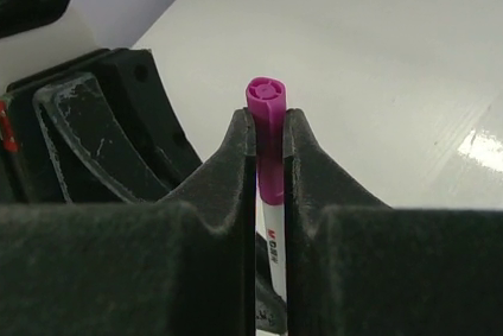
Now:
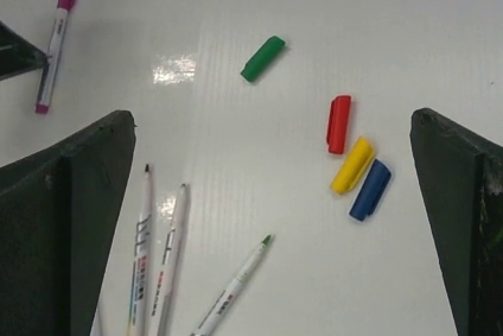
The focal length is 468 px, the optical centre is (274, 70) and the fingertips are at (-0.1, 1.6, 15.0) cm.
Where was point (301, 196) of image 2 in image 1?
out of view
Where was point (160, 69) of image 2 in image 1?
[485, 142]
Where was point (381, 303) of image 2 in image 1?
out of view
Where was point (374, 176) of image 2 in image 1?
out of view
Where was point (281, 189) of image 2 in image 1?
out of view
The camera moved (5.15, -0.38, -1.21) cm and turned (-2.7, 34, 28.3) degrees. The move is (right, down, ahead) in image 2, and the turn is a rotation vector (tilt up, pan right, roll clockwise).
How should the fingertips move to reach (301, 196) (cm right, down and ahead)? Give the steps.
Same point in image 1: out of view, so can't triangulate
Depth ≈ 33.0 cm
Right of the camera = (x − centre x) × depth ÷ focal length = (301 − 274) × 33.0 ÷ 468 = 1.9 cm
Down from the camera = (y − centre y) × depth ÷ focal length = (196 − 70) × 33.0 ÷ 468 = 8.9 cm
From the fingertips = (right, down, depth) − fingertips = (1.9, 8.9, 33.0) − (-0.1, 1.6, 15.0) = (2.0, 7.3, 18.0) cm
Between the fingers? no
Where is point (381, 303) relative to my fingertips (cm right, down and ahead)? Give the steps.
Same point in image 1: out of view, so can't triangulate
Depth ≈ 29.5 cm
Right of the camera ≈ 6.8 cm
Down from the camera ≈ 14.9 cm
From the fingertips = (right, down, depth) − fingertips = (6.8, 14.9, 29.5) − (-0.1, 1.6, 15.0) = (6.9, 13.3, 14.5) cm
Between the fingers? no
